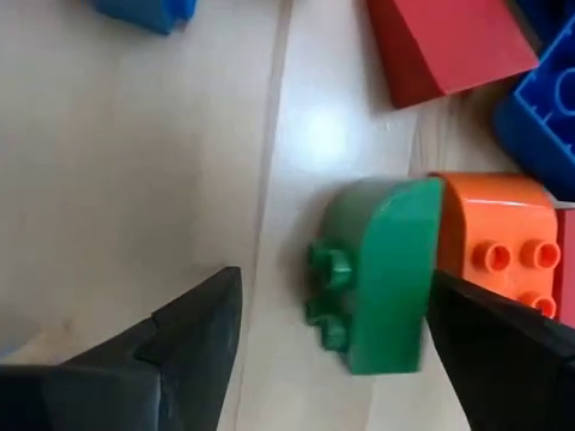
- Is the left half of the image free of the orange block located at x=500, y=240? Answer in JSON.
- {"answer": "yes"}
- If this photo were turned upside down, would the orange block located at x=500, y=240 show up to the left or right of the green block located at x=376, y=278? Answer in JSON.
- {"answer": "left"}
